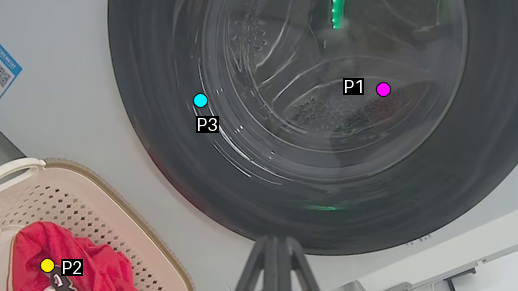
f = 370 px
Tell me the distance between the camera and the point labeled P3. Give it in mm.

464 millimeters.

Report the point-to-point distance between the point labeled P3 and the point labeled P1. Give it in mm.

215 millimeters.

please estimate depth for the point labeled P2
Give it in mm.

424 millimeters.

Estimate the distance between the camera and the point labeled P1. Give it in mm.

446 millimeters.

